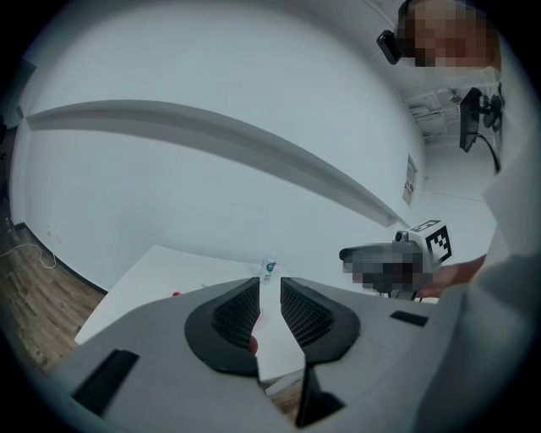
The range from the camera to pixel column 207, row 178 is 25.2 in.
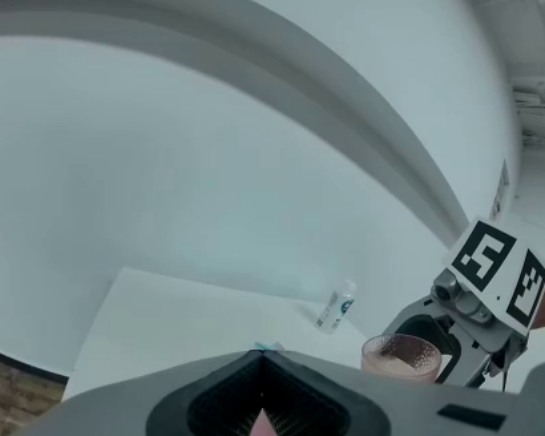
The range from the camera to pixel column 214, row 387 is 2.1 in.
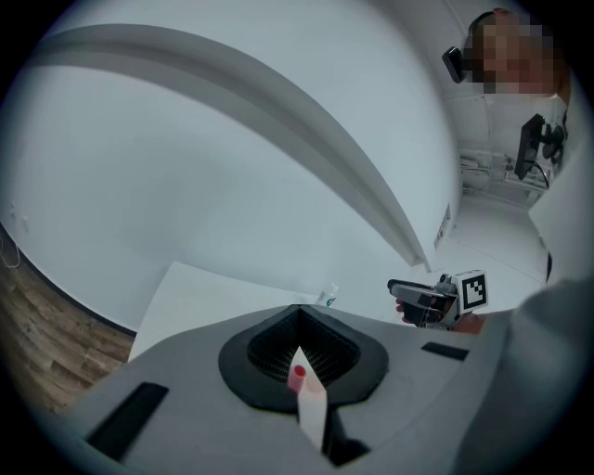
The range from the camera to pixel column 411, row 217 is 31.8 in.
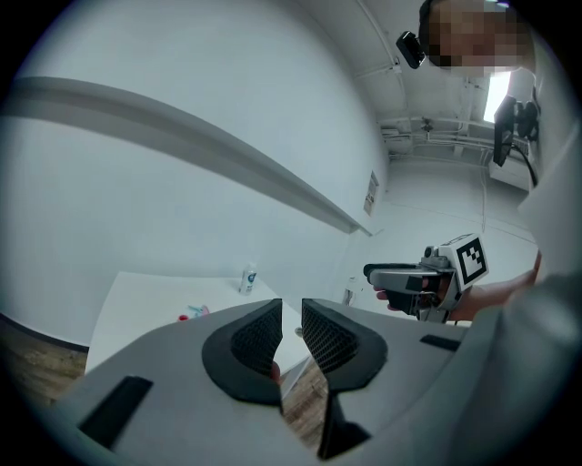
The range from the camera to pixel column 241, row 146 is 24.0 in.
